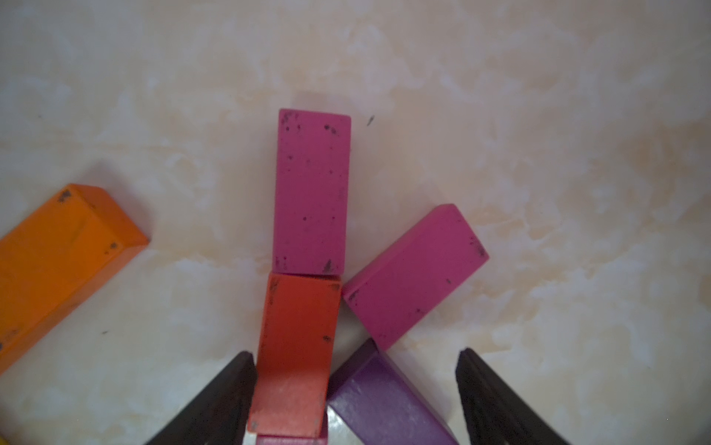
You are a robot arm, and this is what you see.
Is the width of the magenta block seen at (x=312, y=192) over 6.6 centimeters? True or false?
False.

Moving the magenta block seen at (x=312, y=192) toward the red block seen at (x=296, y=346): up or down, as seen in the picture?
Down.

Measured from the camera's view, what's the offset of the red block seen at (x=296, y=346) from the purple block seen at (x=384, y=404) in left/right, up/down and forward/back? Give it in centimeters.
3.7 centimeters left, 2.5 centimeters up and 0.5 centimeters back.

